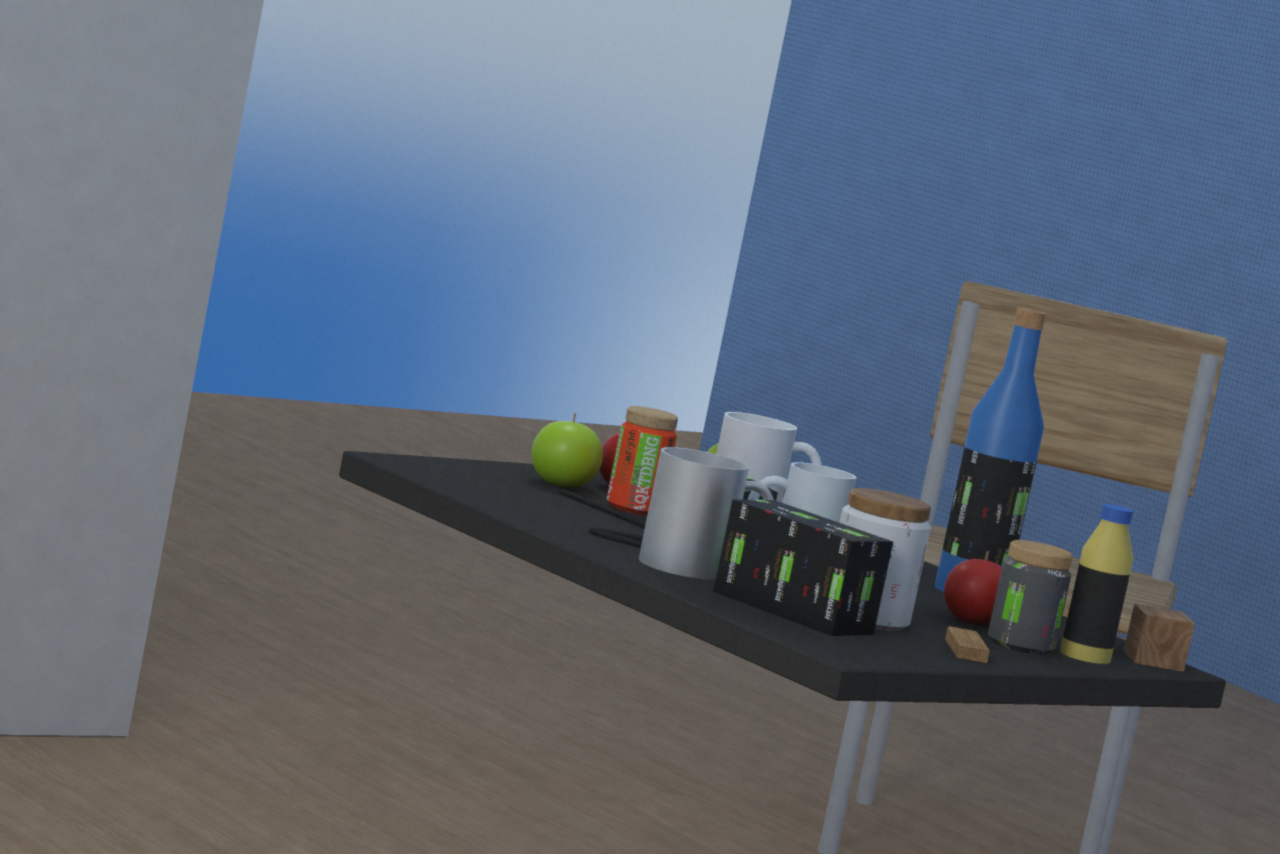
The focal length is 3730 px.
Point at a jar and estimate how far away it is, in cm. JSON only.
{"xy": [639, 457], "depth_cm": 393.0}
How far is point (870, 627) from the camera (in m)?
3.534
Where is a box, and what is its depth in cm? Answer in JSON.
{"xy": [803, 567], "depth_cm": 352.0}
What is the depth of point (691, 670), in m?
6.697
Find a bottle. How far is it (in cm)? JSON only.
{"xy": [1100, 589], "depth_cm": 361.7}
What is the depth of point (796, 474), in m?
3.737
